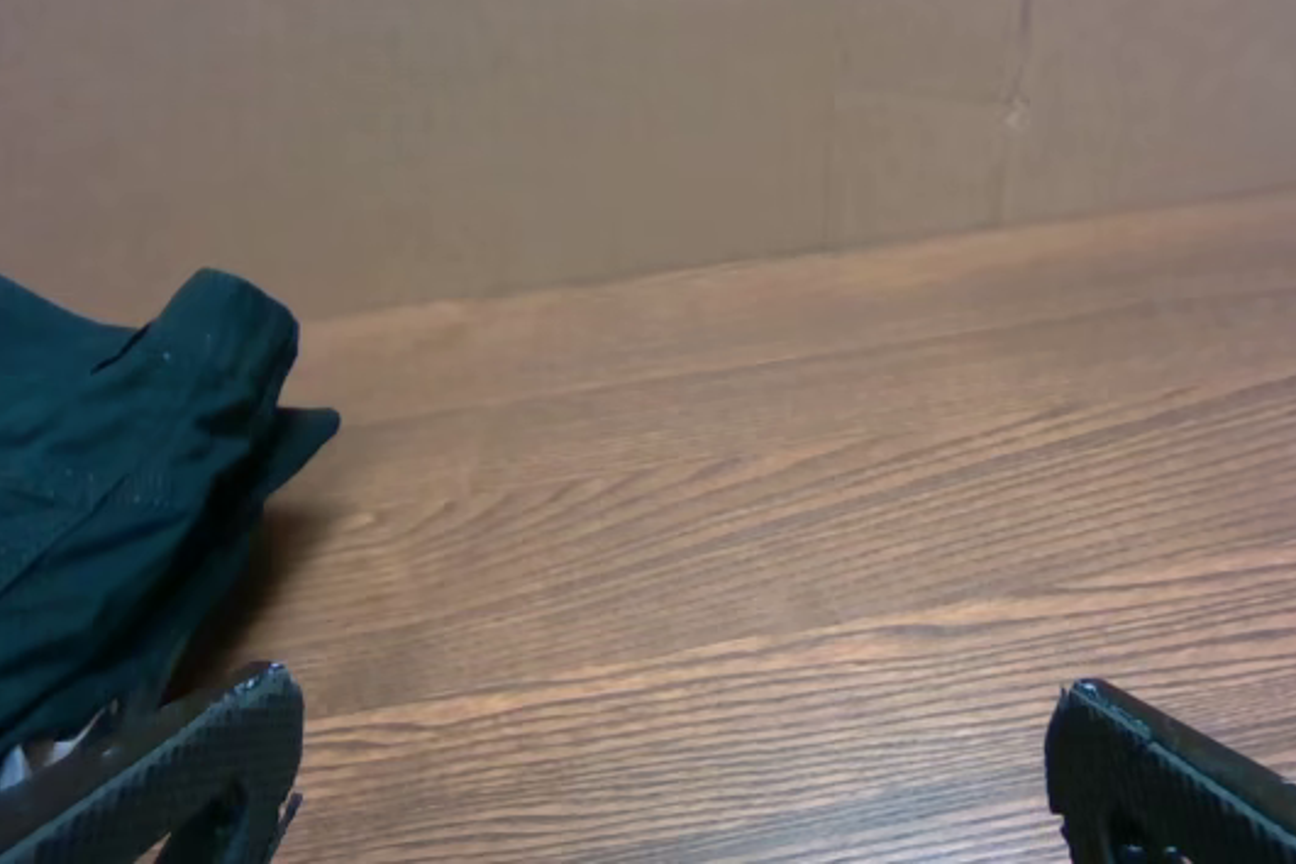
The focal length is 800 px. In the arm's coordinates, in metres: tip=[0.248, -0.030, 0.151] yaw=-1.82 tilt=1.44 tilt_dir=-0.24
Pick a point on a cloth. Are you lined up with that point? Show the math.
Cloth: pixel (101, 445)
Going straight down, the gripper lands: below the image
Offset right in the image ≈ -0.194 m
Offset up in the image ≈ 0.151 m
Image right, in the arm's axes = (cos(yaw), sin(yaw)) = (cos(-1.82), sin(-1.82)) = (-0.247, -0.969)
Image up, in the arm's axes = (-sin(yaw), cos(yaw)) = (0.969, -0.247)
Move = offset right * image right + offset up * image up = -0.194 * (-0.247, -0.969) + 0.151 * (0.969, -0.247) = (0.194, 0.151) m
Target = tip + move = (0.248, -0.030) + (0.194, 0.151) = (0.442, 0.121) m
Distance to move = sqrt(0.194^2 + 0.151^2) = 0.246 m
Lined up (within 0.02 m)? 0.246 >= 0.02, so no
